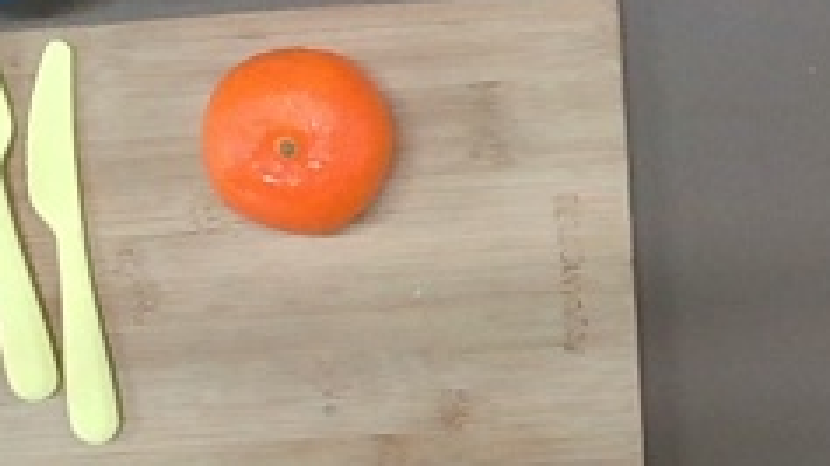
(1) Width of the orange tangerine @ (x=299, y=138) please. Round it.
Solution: ~3 inches.
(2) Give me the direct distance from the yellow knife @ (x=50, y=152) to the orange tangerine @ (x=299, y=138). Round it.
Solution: ~5 inches.
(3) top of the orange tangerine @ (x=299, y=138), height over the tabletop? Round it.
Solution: ~3 inches.
